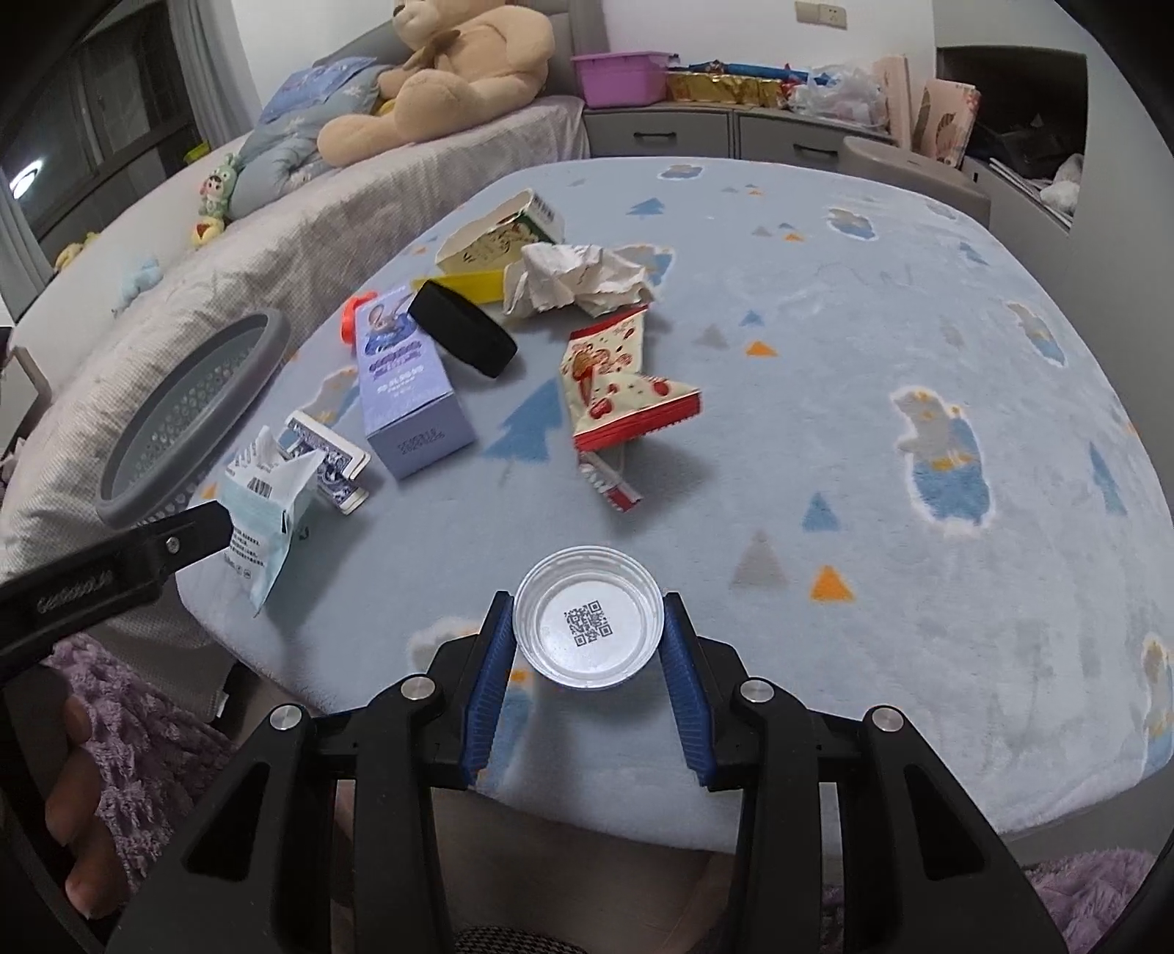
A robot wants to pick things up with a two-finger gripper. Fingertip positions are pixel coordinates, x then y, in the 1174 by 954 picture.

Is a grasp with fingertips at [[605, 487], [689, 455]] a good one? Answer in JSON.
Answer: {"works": false, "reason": "too_narrow"}

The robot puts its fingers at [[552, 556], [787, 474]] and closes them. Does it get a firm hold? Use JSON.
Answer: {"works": false, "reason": "misses"}

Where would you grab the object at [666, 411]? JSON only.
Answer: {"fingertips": [[540, 477], [736, 434]]}

